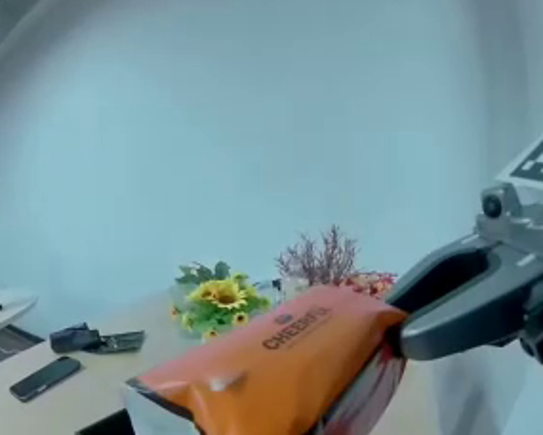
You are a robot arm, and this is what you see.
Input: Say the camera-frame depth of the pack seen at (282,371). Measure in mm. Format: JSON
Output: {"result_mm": 90}
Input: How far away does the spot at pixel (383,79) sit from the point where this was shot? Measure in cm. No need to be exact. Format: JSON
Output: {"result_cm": 97}
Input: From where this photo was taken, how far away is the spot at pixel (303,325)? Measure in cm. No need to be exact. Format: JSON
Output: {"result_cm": 11}
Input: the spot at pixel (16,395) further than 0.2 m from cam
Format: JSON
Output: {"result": true}
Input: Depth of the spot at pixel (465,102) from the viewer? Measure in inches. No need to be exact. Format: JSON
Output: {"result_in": 34}
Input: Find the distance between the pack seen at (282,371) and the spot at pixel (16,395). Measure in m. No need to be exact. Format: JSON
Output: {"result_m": 0.68}
